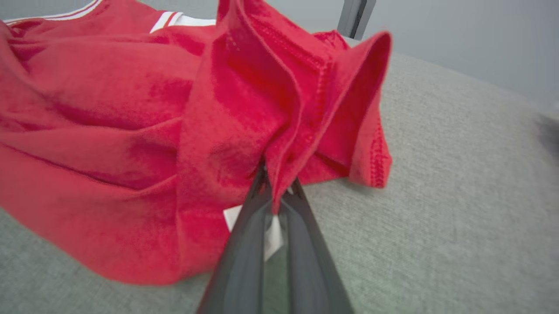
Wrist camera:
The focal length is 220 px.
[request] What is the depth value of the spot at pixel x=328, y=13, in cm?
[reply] 49.8 centimetres
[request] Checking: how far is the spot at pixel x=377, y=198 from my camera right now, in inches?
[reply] 4.5 inches
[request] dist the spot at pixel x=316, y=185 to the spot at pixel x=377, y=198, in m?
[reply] 0.033 metres
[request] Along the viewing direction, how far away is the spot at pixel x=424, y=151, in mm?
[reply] 139 millimetres
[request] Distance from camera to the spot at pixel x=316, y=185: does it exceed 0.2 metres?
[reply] No
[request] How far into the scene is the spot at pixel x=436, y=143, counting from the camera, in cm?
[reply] 14.6 centimetres
